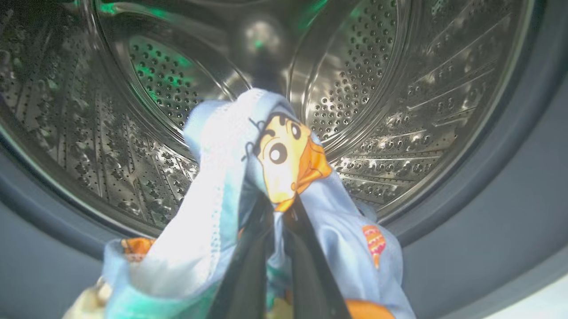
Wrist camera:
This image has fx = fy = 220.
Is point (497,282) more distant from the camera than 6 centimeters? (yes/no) Yes
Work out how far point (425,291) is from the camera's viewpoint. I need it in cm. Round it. 11 centimeters
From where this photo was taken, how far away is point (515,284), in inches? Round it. 3 inches
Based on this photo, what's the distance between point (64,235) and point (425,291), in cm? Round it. 22 centimeters
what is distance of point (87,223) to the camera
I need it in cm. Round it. 15 centimeters
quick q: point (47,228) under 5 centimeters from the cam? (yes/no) No
